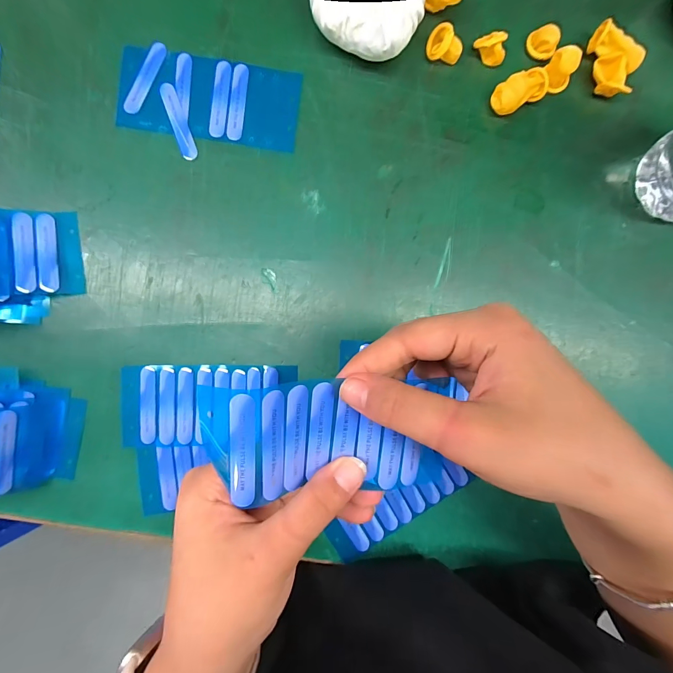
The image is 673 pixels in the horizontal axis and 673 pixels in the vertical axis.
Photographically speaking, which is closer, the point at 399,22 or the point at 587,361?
the point at 399,22

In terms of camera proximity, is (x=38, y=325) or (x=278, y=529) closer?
(x=278, y=529)

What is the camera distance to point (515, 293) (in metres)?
0.250

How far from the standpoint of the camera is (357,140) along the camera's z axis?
24.3 cm

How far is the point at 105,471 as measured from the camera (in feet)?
0.780

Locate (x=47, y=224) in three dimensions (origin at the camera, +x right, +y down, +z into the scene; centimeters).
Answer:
(-19.2, -7.4, 22.9)

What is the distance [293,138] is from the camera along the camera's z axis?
0.796ft

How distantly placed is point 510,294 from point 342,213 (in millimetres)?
134

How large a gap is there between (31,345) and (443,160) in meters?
0.312

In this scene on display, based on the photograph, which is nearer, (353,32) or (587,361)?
(353,32)

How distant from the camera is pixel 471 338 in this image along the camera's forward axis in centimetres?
13.5

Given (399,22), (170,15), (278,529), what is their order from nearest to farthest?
1. (278,529)
2. (399,22)
3. (170,15)

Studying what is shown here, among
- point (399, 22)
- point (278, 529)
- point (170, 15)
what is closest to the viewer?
point (278, 529)

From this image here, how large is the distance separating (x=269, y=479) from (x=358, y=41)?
266 millimetres

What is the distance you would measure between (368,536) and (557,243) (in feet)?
0.824

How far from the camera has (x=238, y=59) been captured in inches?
9.36

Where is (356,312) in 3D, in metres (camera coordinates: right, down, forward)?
(0.014, -0.017, 0.246)

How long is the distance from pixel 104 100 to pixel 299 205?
0.483 ft

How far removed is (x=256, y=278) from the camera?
242mm

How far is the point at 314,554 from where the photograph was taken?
0.798 feet

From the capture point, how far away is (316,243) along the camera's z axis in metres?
0.244

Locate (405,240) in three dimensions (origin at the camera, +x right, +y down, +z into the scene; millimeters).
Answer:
(50, -69, 247)

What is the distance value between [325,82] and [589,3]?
19.5 centimetres
